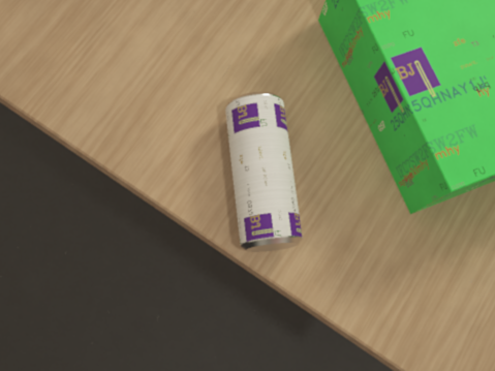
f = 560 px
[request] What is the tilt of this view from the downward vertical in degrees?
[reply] Roughly 15°
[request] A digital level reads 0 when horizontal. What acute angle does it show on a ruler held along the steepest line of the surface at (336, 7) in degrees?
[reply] Roughly 90°
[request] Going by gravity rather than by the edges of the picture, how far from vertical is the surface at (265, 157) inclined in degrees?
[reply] Roughly 89°
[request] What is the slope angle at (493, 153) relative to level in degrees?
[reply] Roughly 0°
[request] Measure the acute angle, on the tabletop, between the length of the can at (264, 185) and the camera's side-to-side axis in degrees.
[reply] Roughly 84°
